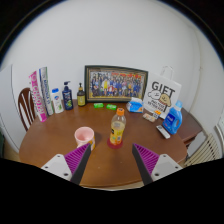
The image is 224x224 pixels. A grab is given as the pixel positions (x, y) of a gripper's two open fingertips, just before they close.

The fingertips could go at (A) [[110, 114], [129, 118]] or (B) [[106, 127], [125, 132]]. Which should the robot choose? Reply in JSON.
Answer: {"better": "A", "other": "misses"}

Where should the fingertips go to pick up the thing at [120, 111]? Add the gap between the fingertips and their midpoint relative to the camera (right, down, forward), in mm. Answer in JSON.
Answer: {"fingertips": [[110, 115], [129, 118]], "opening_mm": 79, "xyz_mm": [31, 23, 360]}

